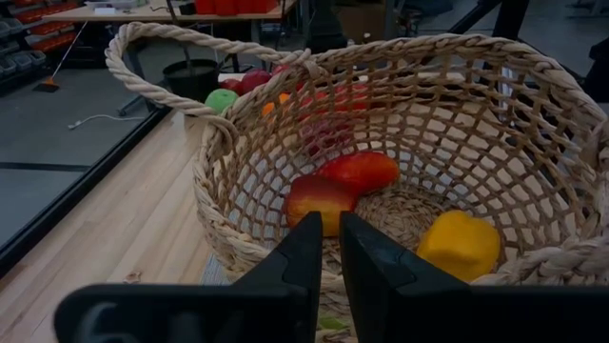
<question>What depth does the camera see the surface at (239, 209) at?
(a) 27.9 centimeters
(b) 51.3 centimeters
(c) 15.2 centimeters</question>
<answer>(a)</answer>
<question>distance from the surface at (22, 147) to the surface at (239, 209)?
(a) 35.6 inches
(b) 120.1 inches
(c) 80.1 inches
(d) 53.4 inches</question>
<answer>(b)</answer>
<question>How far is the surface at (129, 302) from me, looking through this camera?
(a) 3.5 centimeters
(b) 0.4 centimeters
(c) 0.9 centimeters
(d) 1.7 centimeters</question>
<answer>(a)</answer>
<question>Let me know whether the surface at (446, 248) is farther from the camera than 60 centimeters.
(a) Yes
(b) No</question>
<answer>(b)</answer>
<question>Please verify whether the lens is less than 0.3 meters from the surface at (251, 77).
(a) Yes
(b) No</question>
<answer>(b)</answer>
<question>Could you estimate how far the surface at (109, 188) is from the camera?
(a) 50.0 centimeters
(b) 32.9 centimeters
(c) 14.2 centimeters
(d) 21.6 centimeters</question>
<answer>(a)</answer>
